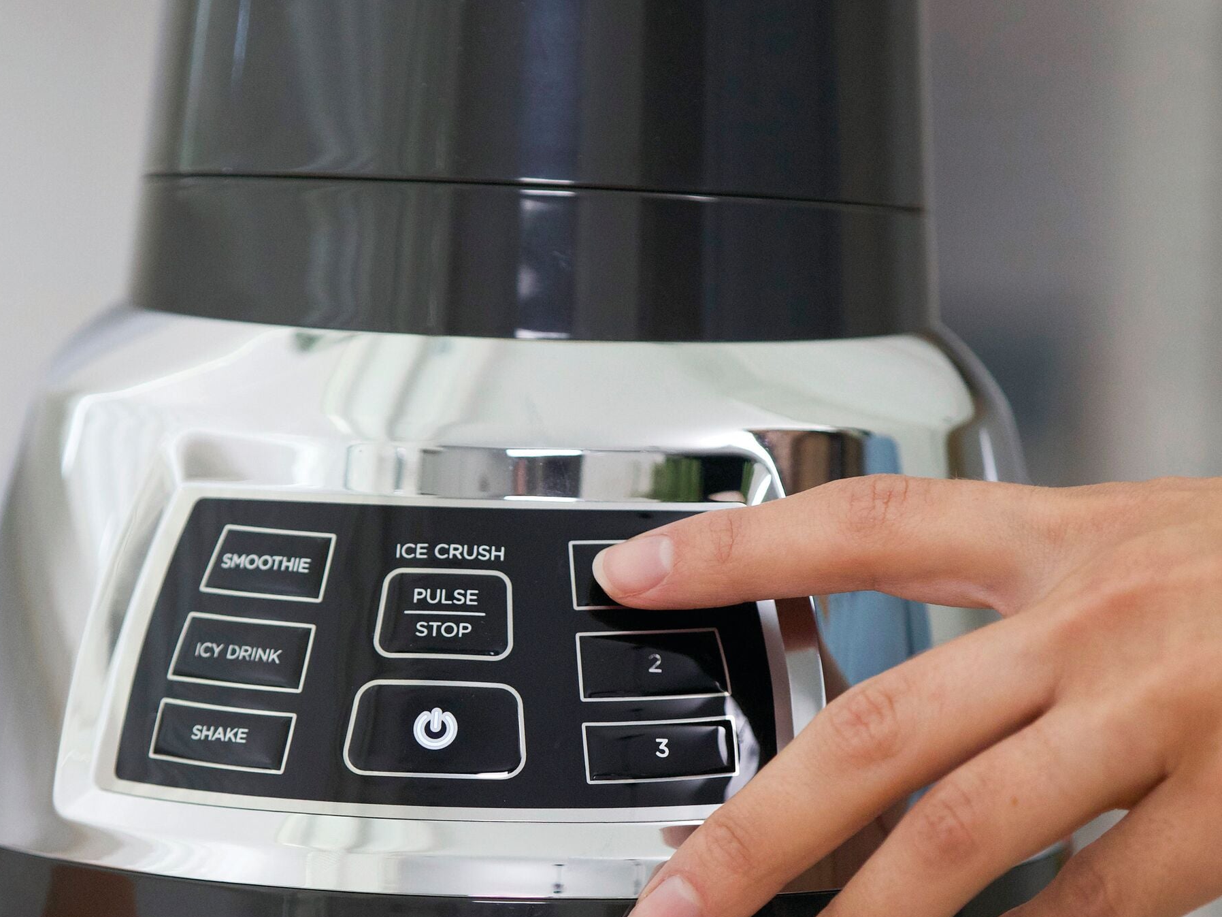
The longest measurement of the control panel @ 437,666 is around 100 mm.
Along the camera's viewing axis, the control panel @ 437,666 is 360 mm out.
